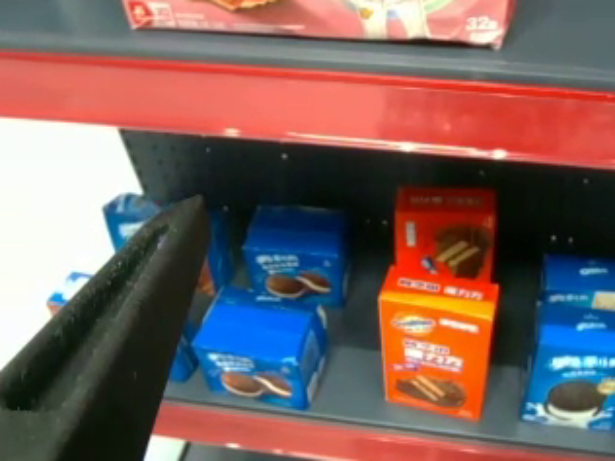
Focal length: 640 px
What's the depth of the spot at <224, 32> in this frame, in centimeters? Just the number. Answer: 39.8
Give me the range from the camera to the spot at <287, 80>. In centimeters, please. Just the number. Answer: 36.9
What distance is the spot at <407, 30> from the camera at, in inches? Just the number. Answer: 14.3
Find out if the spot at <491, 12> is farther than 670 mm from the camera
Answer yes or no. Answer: no
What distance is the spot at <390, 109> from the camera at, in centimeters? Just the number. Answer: 36.0
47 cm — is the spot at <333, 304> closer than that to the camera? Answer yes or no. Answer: no
